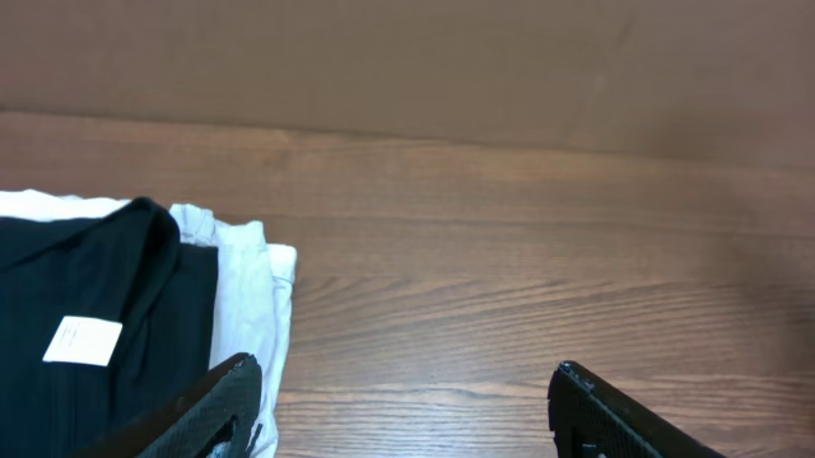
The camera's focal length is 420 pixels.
If the gripper were to line up with the small pale tag, would it shift left or right? -> Left.
Quick check: fingertips to the small pale tag, along the approach axis, how far? -> 12.0 cm.
